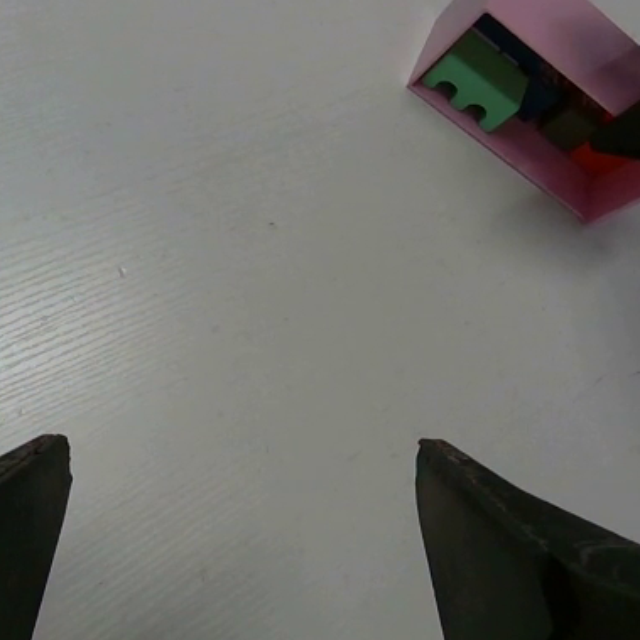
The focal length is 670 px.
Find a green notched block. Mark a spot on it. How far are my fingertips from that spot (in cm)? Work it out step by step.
Where the fingertips would meet: pixel (238, 452), depth ≈ 14.9 cm
Green notched block: pixel (487, 80), depth ≈ 40.5 cm
Ahead = object depth - fingertip depth = 40.5 - 14.9 = 25.6 cm
Right of the fingertips ≈ 14.4 cm
Down from the fingertips ≈ -20.0 cm
Straight-line distance = √(ahead² + right² + down²) = √(25.6² + 14.4² + (-20.0)²) = 35.5 cm
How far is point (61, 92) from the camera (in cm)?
33.0
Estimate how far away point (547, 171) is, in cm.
46.0
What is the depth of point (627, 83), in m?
0.398
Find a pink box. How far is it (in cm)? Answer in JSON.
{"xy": [539, 7], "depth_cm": 37.7}
